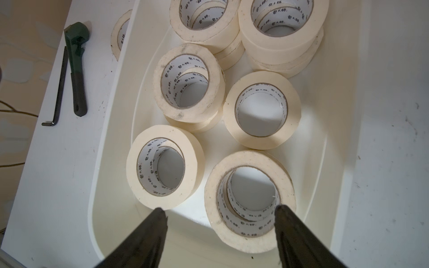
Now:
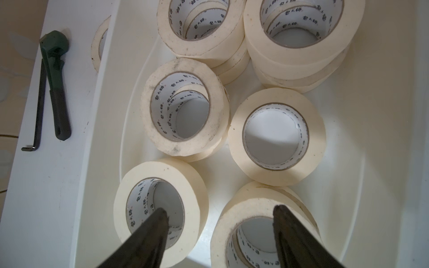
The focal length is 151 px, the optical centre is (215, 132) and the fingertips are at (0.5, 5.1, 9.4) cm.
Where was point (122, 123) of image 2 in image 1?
[135, 97]
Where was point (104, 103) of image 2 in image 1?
[123, 79]
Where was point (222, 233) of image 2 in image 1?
[214, 179]
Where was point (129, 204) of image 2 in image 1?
[139, 160]
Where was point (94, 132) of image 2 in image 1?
[113, 103]
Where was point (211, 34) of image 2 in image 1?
[212, 25]
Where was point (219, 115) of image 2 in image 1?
[216, 88]
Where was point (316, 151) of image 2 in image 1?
[293, 121]
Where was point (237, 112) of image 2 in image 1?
[231, 90]
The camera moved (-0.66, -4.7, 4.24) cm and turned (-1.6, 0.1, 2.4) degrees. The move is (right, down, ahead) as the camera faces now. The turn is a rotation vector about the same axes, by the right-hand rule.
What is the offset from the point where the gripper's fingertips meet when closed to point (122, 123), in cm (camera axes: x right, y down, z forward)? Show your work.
Same point in image 1: (135, 97)
Lens distortion: small, but non-square pixels can throw off triangulation
Estimated depth ≈ 22.6 cm
Right of the camera ≈ -14.1 cm
Down from the camera ≈ -1.2 cm
Offset = (right, down, depth) - fingertips = (-14.1, -1.2, 22.6) - (0.5, 5.1, 9.4) = (-14.6, -6.3, 13.2) cm
Between the fingers? no
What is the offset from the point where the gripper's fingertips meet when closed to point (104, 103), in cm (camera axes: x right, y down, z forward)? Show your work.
Same point in image 1: (123, 79)
Lens distortion: small, but non-square pixels can throw off triangulation
Estimated depth ≈ 20.2 cm
Right of the camera ≈ -14.9 cm
Down from the camera ≈ -3.6 cm
Offset = (right, down, depth) - fingertips = (-14.9, -3.6, 20.2) - (0.5, 5.1, 9.4) = (-15.4, -8.7, 10.8) cm
Between the fingers? no
